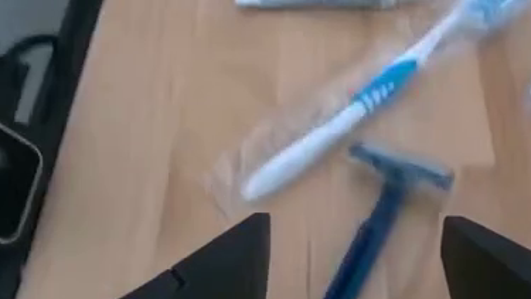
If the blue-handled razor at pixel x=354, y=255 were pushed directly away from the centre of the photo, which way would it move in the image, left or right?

Right

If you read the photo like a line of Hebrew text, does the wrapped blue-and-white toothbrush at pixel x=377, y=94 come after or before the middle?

Before

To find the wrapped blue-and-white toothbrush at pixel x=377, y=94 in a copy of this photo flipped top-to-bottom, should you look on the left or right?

Right

